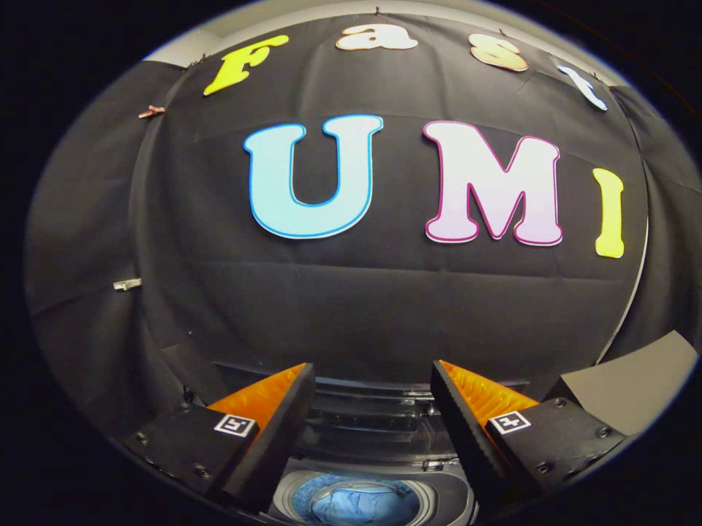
**Question:** What is the depth value of point (255,273) (inches)?
**Answer:** 21.7

**Question:** Is distance camera to point (439,309) smaller than 30 in? Answer yes or no.
**Answer:** Yes.

**Question:** What is the depth value of point (289,119) (inches)?
**Answer:** 18.4

**Question:** Is point (416,200) farther from the camera than point (248,334), or is it the other way around?
**Answer:** point (248,334)

